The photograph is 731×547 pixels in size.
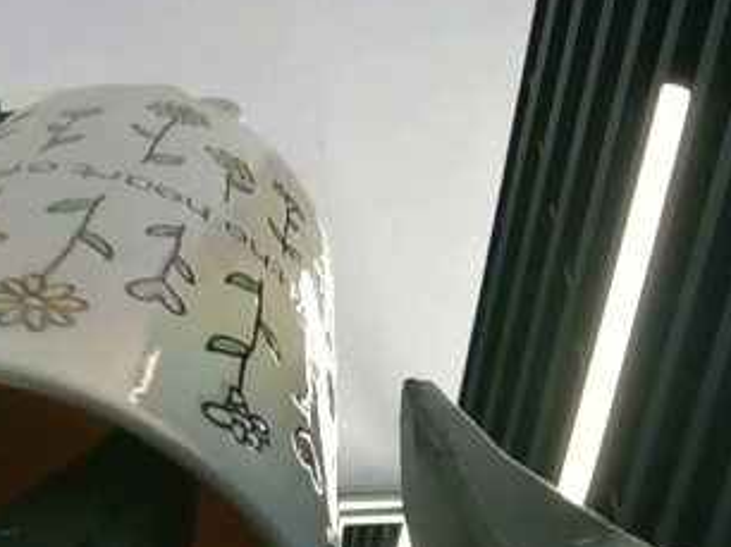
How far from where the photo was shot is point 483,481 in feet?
0.32

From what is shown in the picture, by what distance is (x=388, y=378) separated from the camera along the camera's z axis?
99.1 cm

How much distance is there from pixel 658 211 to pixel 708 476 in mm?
662

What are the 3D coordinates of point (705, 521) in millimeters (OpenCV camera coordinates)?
(825, 606, 2335)

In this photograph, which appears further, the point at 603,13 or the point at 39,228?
the point at 603,13

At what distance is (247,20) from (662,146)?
1.82 metres

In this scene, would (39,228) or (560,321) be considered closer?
(39,228)

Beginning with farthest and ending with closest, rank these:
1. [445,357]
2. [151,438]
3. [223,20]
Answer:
1. [445,357]
2. [223,20]
3. [151,438]

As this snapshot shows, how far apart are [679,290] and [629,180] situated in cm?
34.3

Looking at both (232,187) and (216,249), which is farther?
(232,187)

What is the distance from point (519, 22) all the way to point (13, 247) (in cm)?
84.3

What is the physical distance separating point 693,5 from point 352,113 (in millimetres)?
1854

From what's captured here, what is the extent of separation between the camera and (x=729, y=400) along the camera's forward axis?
2.26m

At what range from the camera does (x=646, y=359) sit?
99.35 inches

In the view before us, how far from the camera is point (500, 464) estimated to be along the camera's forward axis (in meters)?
0.10

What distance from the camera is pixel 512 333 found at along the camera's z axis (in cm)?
307.7

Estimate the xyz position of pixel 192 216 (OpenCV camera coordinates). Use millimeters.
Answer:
(-26, -9, 140)

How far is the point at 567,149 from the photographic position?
2855mm

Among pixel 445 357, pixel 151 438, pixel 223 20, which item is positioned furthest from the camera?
pixel 445 357

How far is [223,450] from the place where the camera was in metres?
0.10

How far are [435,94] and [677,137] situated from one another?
166.7 cm

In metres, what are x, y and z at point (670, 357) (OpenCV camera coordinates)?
(0.739, 0.205, 2.342)

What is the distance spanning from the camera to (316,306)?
15.7 centimetres
